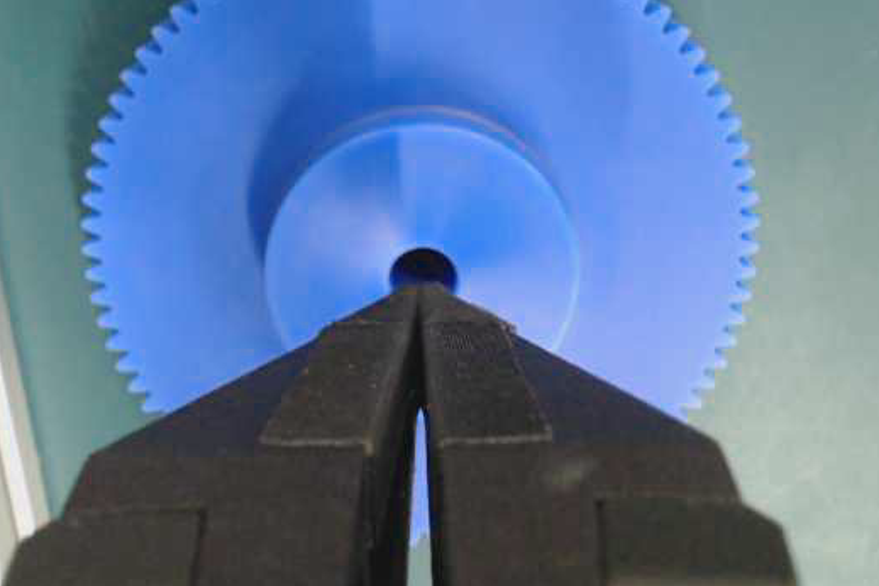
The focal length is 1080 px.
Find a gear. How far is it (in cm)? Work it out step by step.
Pixel: (458, 90)
Edge pixels: (97, 157), (748, 162)
Apparent size = √((748 - 97)² + (162 - 157)²) = 651 px
Actual size ≈ 12.4 cm
Depth = focal length × actual size / apparent size = 1080 × 12.4 / 651 = 20.6 cm
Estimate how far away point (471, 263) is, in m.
0.201
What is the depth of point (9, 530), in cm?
22.8
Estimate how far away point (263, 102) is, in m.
0.199
